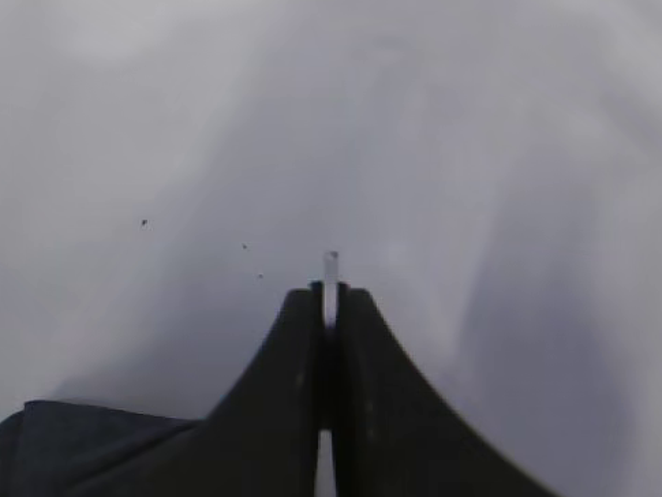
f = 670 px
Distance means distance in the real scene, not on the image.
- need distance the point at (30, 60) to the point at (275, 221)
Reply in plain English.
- That's roughly 10.5 centimetres.
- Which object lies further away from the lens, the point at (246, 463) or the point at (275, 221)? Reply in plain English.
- The point at (275, 221) is deeper.
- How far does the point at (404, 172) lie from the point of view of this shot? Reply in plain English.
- About 23.0 centimetres.
